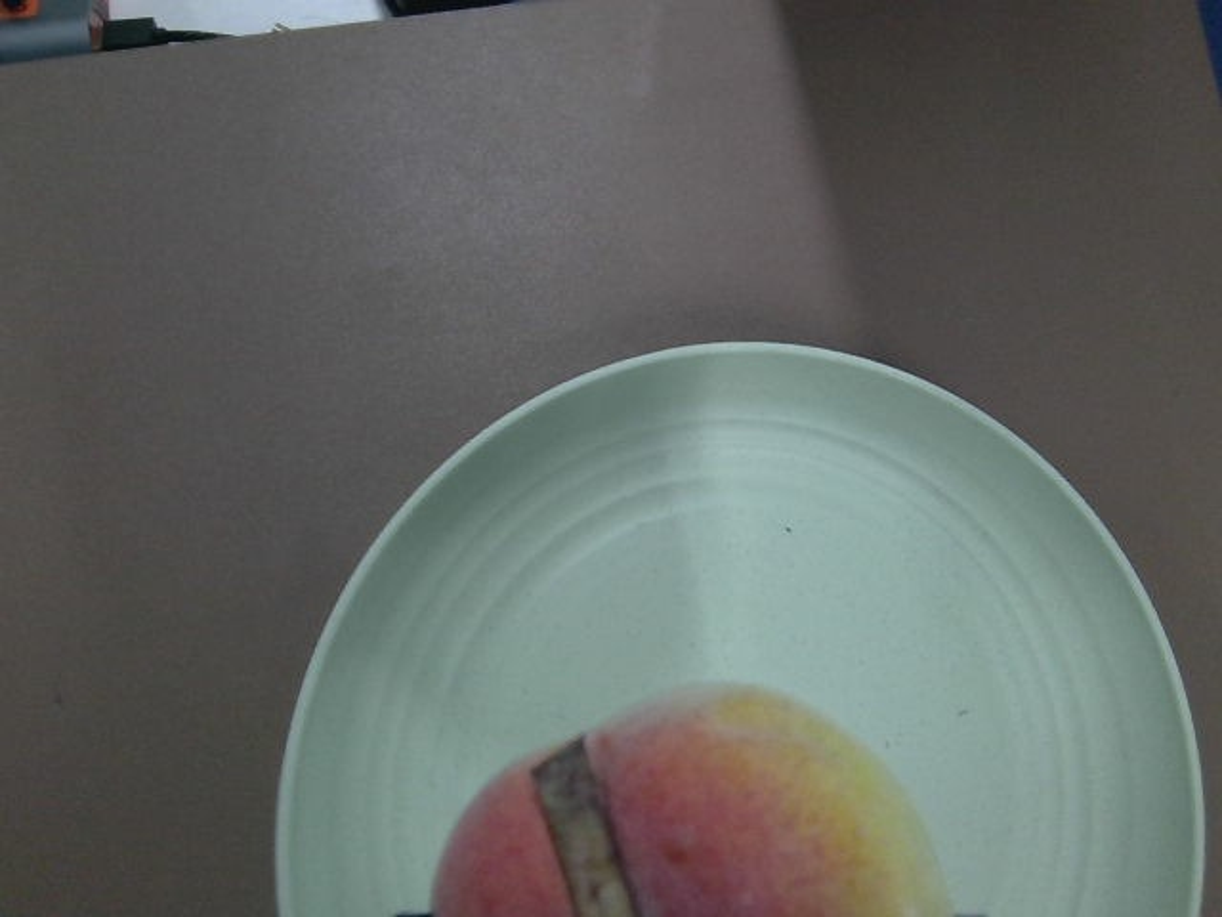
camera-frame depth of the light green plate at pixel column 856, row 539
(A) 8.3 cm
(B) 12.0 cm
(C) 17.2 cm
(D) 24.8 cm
D
